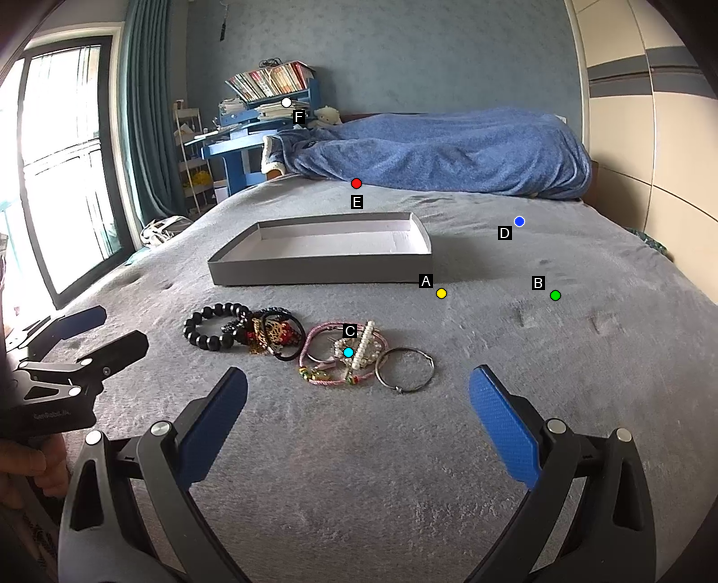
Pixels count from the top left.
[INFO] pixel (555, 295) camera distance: 28.2 cm
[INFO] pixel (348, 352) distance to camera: 22.5 cm
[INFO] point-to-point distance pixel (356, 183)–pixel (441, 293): 86.6 cm
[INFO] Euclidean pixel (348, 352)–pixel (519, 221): 56.0 cm
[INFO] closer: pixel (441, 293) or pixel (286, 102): pixel (441, 293)
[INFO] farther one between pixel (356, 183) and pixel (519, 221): pixel (356, 183)
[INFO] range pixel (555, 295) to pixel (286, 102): 146.6 cm
